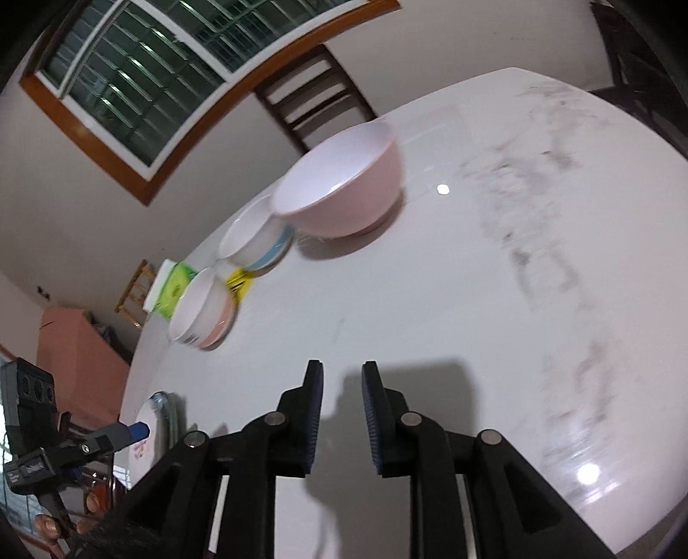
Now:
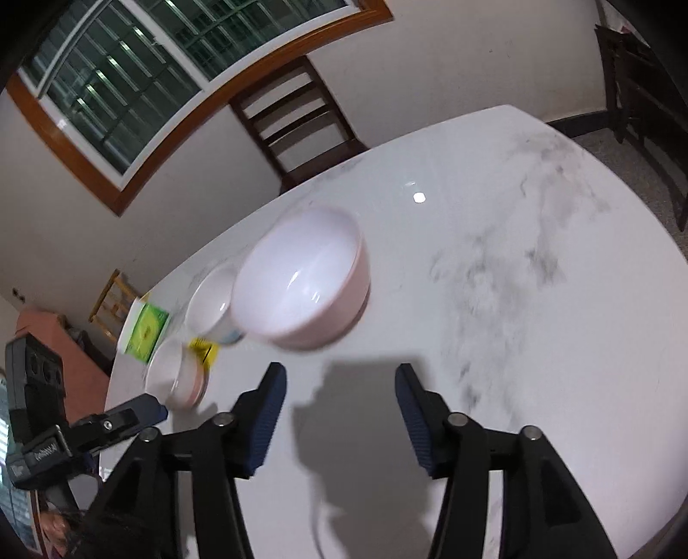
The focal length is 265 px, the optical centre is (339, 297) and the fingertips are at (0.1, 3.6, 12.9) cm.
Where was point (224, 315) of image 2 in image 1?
[263, 227]
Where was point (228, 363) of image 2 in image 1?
[261, 289]
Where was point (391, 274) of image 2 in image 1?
[422, 181]
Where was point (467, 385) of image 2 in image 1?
[513, 248]
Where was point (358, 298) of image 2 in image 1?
[392, 190]
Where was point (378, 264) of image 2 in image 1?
[409, 177]
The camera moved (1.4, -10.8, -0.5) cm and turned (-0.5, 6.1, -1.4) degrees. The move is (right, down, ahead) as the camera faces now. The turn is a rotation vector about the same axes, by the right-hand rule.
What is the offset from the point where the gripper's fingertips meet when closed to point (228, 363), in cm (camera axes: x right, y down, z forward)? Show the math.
Same point in image 1: (261, 289)
Lens distortion: too large to triangulate
Depth by eye: about 33.5 cm
Right of the camera: about -15.4 cm
Down from the camera: about 9.2 cm
From the fingertips = (right, down, depth) - fingertips = (-15.4, 9.2, 33.5) - (0.1, 3.6, 12.9) = (-15.5, 5.6, 20.6) cm
Between the fingers? no
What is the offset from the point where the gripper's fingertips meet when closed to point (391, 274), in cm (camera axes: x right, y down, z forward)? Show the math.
Same point in image 1: (422, 181)
Lens distortion: too large to triangulate
Depth by eye: about 28.4 cm
Right of the camera = (x - centre x) * depth / focal length = (391 - 339) * 28.4 / 265 = 5.6 cm
Down from the camera = (y - centre y) * depth / focal length = (274 - 297) * 28.4 / 265 = -2.5 cm
From the fingertips = (right, down, depth) - fingertips = (5.6, -2.5, 28.4) - (0.1, 3.6, 12.9) = (5.5, -6.1, 15.5) cm
Between the fingers? no
